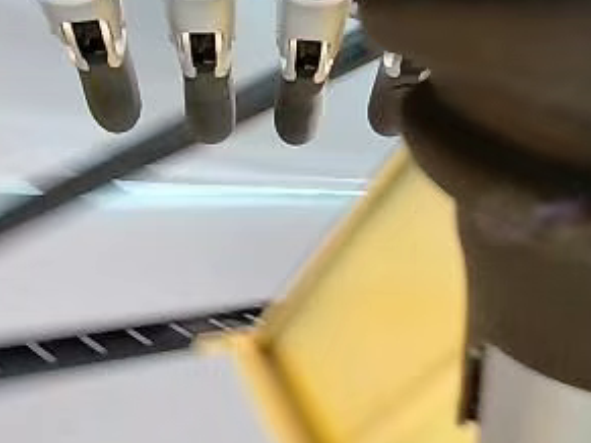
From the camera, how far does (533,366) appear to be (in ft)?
0.225

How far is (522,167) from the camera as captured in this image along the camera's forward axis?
0.205 ft

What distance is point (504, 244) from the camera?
0.065 m

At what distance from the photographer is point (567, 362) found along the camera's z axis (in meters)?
0.065

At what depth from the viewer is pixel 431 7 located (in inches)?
2.33

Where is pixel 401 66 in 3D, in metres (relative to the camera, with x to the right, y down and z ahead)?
(0.020, -0.030, 0.120)

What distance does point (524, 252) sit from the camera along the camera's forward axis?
6.3cm

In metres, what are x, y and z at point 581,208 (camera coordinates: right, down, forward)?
(0.026, -0.001, 0.058)

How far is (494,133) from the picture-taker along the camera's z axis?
6.5 centimetres

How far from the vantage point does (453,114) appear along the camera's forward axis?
0.225 feet

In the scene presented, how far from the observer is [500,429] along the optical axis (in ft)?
0.249

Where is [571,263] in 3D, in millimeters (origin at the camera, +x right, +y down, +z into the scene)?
(27, 4, 61)
